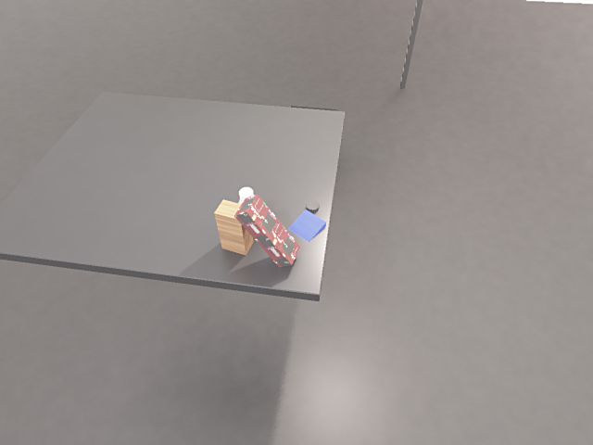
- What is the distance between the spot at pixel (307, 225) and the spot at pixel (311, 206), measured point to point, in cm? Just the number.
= 6.4
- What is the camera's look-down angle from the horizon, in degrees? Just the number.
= 48
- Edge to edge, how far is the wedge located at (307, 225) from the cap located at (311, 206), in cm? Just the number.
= 1.0
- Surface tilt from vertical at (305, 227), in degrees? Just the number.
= 78
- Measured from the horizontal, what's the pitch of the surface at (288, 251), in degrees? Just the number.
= 55
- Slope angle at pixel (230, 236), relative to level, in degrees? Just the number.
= 90
